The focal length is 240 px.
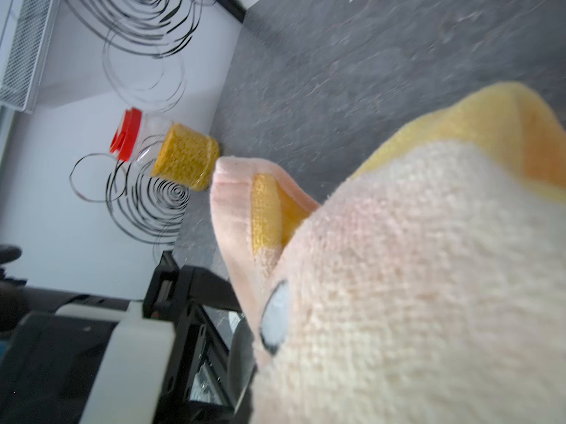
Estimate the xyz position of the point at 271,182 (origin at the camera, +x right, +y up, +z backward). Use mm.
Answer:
(-4, 11, -95)

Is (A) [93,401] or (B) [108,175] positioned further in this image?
(B) [108,175]

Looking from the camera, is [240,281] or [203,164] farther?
[203,164]

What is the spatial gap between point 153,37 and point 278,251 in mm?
781

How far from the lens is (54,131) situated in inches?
22.41

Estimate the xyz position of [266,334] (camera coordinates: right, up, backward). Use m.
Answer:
(-0.004, -0.030, -0.063)

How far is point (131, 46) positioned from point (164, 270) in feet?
2.26

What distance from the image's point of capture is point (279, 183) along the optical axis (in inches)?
3.77

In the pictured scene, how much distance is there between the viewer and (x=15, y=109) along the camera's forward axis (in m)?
0.47

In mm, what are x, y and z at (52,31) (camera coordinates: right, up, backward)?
(-479, 351, -511)

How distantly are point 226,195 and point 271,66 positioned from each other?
0.50 meters

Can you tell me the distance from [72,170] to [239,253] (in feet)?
2.38

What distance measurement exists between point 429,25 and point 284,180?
29.2 cm

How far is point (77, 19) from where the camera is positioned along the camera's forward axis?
0.55 metres

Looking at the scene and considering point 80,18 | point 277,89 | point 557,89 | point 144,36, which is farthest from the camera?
point 144,36

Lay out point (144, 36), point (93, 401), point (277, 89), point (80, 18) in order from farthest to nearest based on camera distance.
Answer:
point (144, 36) → point (80, 18) → point (277, 89) → point (93, 401)

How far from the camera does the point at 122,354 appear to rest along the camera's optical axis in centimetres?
8.1

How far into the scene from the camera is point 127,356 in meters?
0.08

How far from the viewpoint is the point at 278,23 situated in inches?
20.69

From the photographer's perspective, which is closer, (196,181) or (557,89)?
(557,89)

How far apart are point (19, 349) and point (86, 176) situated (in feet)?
2.31

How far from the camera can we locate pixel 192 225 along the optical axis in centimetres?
64.3

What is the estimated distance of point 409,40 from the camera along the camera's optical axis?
0.892ft
